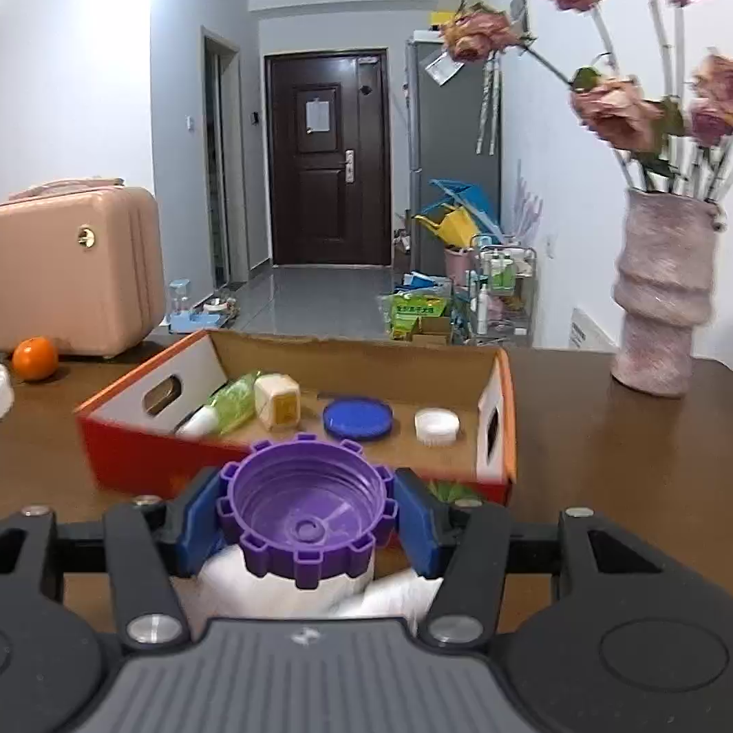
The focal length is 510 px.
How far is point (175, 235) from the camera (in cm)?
309.7
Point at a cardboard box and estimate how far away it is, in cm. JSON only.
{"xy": [151, 407], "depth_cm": 47.0}
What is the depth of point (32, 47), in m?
2.50
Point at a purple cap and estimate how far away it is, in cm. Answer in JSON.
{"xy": [307, 512], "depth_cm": 13.3}
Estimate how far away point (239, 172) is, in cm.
407.0
